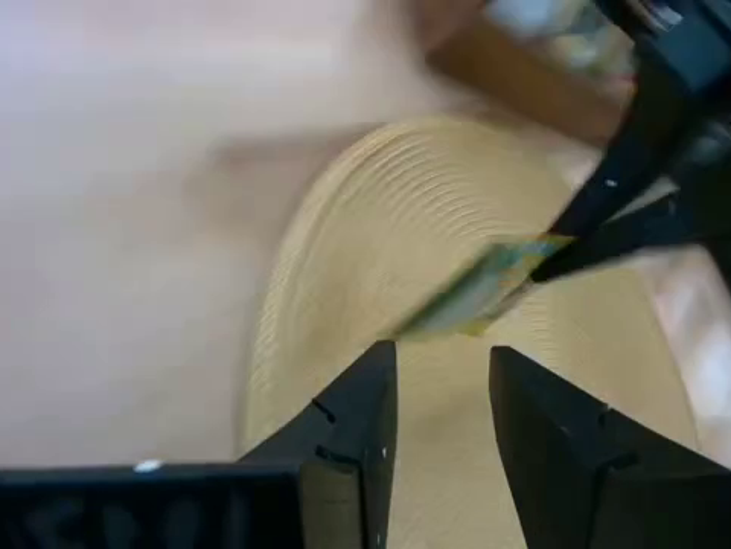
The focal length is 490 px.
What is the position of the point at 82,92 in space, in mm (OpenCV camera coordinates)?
(-91, -59, 167)

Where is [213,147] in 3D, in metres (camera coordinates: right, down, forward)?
(-0.056, -0.048, 0.190)

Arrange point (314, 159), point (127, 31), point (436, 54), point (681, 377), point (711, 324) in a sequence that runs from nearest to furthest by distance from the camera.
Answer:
point (127, 31) → point (314, 159) → point (436, 54) → point (681, 377) → point (711, 324)

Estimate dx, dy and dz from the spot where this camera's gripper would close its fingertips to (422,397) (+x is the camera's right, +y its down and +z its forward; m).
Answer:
(0.006, 0.032, 0.100)

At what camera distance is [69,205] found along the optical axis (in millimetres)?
153

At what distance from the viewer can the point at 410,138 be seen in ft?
0.865

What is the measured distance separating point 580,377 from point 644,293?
0.148 m

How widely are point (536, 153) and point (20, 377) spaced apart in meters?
0.324

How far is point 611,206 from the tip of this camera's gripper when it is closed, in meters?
0.089

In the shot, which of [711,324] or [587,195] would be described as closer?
[587,195]

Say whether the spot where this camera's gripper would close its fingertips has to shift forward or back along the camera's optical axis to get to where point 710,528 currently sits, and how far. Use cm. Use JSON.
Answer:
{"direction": "back", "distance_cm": 6.8}

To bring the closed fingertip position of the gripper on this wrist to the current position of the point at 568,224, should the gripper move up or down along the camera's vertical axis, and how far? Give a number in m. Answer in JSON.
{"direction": "up", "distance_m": 0.037}

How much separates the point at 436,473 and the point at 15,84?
0.647ft

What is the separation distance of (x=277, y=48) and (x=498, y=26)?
13.3cm

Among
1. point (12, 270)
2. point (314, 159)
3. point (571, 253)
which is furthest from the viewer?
point (314, 159)

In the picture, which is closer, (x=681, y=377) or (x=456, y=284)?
(x=456, y=284)

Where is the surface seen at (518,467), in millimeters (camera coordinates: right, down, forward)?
(27, 34, 85)

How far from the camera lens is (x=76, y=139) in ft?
0.528

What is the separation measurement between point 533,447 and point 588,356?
0.820ft

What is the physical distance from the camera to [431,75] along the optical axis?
298 mm

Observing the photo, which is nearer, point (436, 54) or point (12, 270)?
point (12, 270)

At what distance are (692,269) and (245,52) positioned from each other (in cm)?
48.1

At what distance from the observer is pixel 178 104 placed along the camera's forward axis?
0.614 feet

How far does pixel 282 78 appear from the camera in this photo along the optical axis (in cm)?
22.2

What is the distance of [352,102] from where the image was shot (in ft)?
0.805

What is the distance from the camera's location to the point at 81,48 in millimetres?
172

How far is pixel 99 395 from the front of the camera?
0.463 ft
